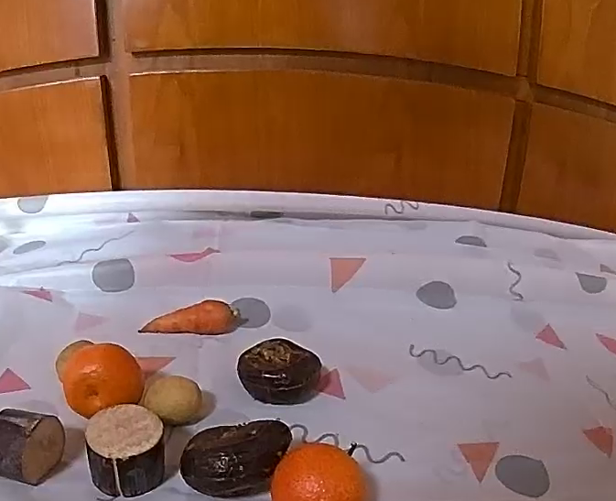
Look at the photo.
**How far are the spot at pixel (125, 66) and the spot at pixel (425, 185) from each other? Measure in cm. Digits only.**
30.2

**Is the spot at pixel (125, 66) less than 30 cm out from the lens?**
No.

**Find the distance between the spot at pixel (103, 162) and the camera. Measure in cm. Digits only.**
52.0

